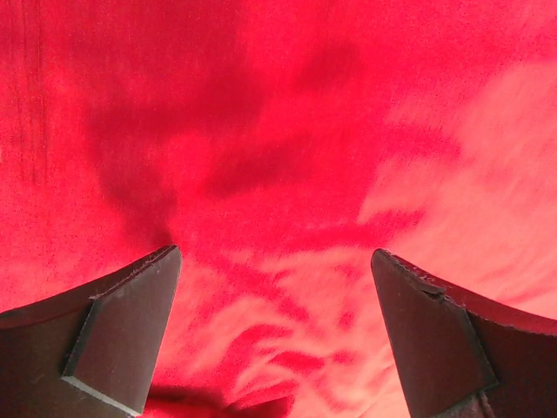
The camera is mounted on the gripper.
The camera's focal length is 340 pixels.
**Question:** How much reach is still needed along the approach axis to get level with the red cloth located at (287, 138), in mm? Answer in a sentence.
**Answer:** Along where the gripper points, the separation between its tips and the red cloth located at (287, 138) is 29 mm.

